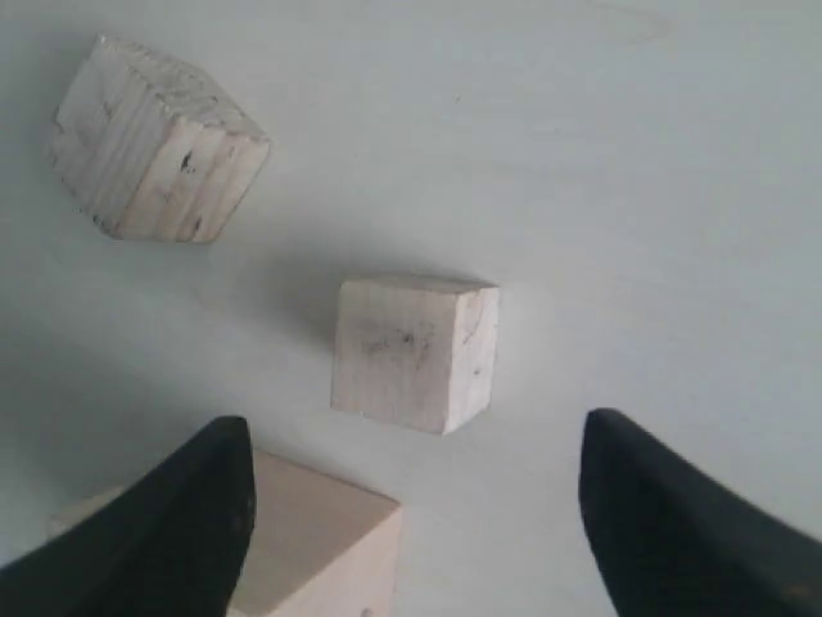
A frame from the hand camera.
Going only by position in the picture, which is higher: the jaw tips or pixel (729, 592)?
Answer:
The jaw tips.
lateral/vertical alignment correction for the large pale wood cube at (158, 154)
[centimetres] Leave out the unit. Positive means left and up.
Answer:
(8.3, 4.0)
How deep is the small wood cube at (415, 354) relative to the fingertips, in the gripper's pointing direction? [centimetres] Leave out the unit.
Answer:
6.1
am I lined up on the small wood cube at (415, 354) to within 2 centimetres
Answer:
Yes.
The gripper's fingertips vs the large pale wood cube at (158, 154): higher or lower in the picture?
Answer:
Lower.
